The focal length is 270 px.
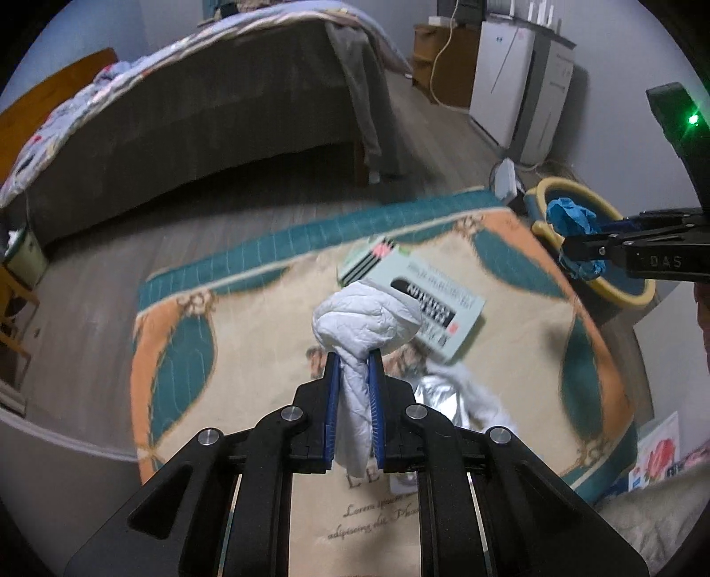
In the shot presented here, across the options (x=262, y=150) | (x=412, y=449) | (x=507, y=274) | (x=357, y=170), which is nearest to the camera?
(x=412, y=449)

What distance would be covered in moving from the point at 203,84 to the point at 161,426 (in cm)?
70.6

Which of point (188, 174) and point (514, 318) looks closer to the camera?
point (514, 318)

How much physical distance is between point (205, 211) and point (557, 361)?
2.897ft

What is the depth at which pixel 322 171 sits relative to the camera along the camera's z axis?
790 mm

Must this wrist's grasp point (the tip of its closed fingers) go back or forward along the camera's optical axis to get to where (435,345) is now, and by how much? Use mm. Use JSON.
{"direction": "forward", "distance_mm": 88}

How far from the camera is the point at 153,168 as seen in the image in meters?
0.58

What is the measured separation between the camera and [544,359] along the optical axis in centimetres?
21.6

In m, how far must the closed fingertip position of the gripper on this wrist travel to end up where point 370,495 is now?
0.13

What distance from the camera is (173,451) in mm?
178

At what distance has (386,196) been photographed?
2.350 ft

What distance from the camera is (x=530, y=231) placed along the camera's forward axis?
306 millimetres

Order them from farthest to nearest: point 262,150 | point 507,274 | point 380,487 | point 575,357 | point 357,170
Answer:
point 357,170 → point 262,150 → point 507,274 → point 575,357 → point 380,487

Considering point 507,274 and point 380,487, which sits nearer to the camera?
point 380,487

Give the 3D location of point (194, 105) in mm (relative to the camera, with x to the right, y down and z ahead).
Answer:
(-402, -469, 474)

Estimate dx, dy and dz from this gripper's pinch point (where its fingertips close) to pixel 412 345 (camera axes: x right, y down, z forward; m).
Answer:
(0.051, 0.011, 0.108)

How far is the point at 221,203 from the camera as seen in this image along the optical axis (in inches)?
28.74

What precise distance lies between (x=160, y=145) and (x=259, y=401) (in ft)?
2.46

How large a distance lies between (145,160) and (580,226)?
940 millimetres

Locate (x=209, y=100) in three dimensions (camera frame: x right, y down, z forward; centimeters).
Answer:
(-35.8, -47.3, 47.2)

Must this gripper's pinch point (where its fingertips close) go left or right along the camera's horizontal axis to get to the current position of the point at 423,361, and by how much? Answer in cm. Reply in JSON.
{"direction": "right", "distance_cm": 5.9}

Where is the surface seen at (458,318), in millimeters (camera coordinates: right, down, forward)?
(91, 22, 230)

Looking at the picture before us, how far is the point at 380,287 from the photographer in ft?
0.41

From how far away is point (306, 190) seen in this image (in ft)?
2.43

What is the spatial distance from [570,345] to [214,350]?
14.24 inches

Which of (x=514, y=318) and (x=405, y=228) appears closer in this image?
(x=514, y=318)

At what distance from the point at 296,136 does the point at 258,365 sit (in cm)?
57.6
